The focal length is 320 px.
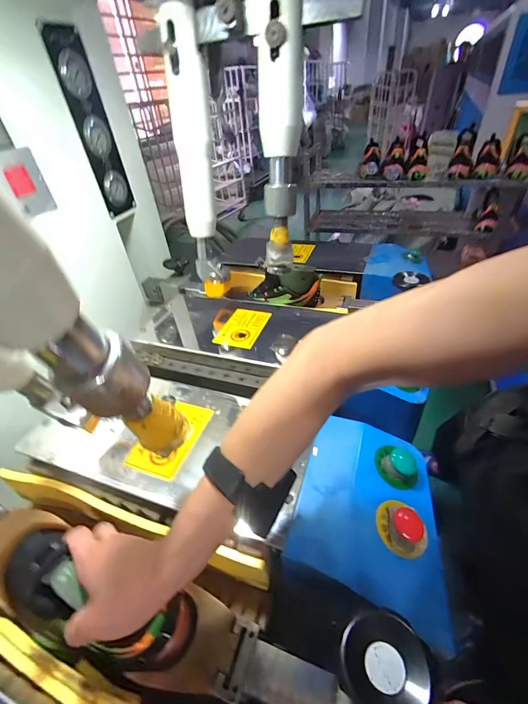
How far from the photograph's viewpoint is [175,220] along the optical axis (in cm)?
100.0

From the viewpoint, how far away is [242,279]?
2.868ft

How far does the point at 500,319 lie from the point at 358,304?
22.44 inches

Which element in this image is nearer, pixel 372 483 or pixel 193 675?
pixel 193 675

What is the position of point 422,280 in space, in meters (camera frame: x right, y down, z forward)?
(0.339, -0.153, 0.696)

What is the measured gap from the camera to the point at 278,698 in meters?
0.28

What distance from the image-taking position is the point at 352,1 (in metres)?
0.42

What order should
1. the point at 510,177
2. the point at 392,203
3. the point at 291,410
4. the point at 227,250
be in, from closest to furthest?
1. the point at 291,410
2. the point at 227,250
3. the point at 510,177
4. the point at 392,203

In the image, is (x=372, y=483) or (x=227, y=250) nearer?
(x=372, y=483)

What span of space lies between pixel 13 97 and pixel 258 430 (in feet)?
2.30

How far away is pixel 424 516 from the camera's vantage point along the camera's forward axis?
0.39 meters

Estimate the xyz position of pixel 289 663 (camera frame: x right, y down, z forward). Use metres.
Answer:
(0.023, 0.290, 0.302)

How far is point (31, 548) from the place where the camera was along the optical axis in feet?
1.32

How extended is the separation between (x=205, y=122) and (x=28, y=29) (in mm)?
319

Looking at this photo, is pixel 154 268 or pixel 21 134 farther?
pixel 154 268

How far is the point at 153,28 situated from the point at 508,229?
180.8 centimetres

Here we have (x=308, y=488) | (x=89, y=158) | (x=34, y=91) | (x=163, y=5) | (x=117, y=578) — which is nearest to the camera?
(x=117, y=578)

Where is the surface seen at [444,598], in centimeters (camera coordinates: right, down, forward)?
(18.0, 24.7, 32.5)

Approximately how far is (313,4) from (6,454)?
34.55 inches

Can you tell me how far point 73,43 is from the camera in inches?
24.08

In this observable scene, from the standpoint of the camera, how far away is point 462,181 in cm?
144.2

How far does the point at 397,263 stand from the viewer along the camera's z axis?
32.05 inches

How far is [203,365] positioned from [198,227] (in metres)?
0.27
